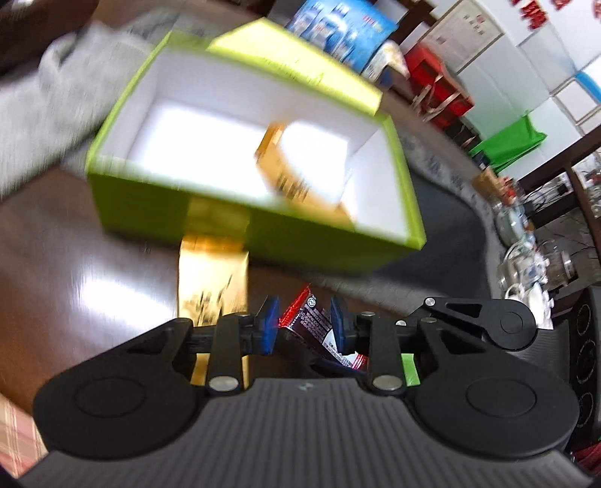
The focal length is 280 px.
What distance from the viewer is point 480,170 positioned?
734mm

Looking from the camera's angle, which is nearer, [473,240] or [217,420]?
[217,420]

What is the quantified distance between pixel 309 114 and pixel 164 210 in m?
0.221

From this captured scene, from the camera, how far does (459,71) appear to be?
49.17 inches

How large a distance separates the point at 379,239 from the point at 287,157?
112 millimetres

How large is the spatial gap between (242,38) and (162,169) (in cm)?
28.5

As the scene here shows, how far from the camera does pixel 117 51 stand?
266 mm

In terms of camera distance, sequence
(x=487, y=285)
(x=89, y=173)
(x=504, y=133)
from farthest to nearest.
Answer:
(x=504, y=133)
(x=487, y=285)
(x=89, y=173)

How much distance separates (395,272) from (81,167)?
0.393 m

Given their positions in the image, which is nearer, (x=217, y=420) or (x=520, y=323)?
(x=217, y=420)

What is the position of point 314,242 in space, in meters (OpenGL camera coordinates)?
(0.007, -0.006, -0.236)

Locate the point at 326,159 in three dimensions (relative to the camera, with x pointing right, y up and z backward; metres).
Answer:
(0.019, 0.071, -0.252)

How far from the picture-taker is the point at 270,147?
0.282m

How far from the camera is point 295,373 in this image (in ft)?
0.770

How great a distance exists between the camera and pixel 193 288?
0.201 meters

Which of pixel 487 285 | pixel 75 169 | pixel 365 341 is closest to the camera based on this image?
pixel 365 341

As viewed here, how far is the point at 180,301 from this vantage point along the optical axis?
19.4 centimetres

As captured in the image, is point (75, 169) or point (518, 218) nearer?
point (75, 169)

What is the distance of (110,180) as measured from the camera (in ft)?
0.472

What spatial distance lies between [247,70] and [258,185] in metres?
0.130

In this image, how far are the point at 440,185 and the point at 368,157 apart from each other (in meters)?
0.264

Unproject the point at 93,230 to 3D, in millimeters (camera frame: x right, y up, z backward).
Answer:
(-187, 5, -195)

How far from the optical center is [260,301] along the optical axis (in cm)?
25.1
